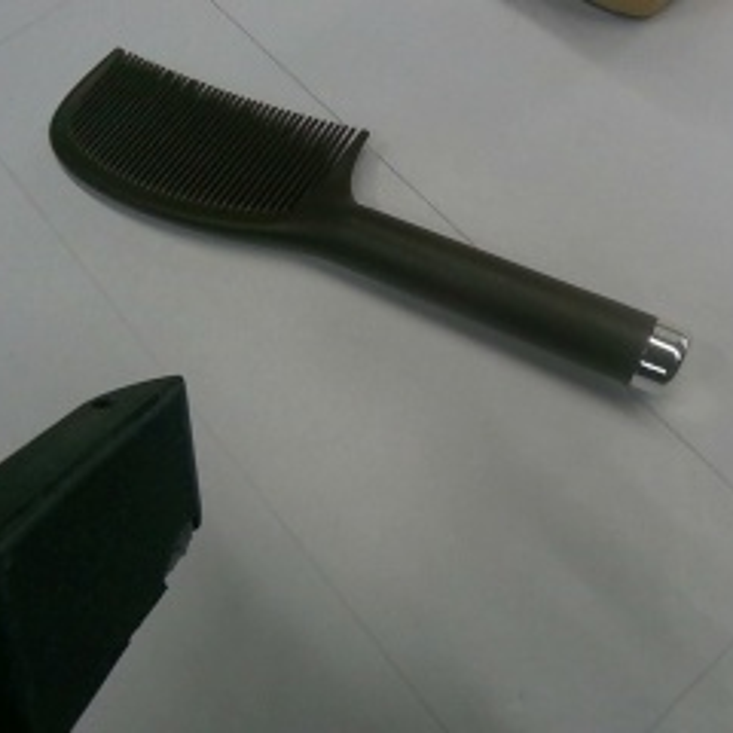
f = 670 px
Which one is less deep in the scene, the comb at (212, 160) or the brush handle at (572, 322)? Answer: The brush handle, it seems.
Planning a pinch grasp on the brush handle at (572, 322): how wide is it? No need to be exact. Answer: Looks like 17 millimeters.
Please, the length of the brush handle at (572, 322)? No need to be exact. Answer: It's 104 millimeters long.
